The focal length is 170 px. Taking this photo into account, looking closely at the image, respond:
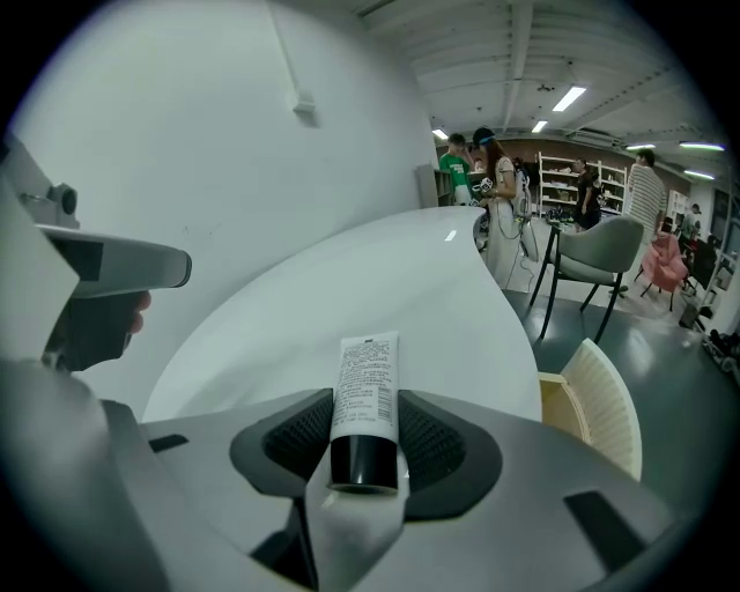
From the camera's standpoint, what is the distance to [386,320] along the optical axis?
0.19 meters

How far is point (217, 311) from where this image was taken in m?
0.35

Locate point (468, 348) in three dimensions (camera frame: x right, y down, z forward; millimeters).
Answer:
(87, 38, 134)

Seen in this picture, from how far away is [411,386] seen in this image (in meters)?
0.12

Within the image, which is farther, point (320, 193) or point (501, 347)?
point (320, 193)

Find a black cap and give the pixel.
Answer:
[364,464]

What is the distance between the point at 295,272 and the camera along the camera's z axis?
0.41m

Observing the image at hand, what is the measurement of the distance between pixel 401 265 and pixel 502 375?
0.23m

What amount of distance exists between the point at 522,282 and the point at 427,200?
1.34 metres

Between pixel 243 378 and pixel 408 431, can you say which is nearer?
pixel 408 431

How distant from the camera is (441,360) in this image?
13.3 centimetres

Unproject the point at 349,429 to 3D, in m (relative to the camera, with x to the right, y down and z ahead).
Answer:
(-0.009, 0.068, 0.083)

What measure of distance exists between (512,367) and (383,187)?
3.653ft

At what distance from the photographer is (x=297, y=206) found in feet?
1.84

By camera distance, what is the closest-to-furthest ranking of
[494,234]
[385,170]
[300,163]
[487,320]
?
[487,320] → [300,163] → [385,170] → [494,234]

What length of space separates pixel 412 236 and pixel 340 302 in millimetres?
300

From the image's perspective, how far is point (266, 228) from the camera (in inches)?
19.30

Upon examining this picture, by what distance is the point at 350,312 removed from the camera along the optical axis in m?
0.22
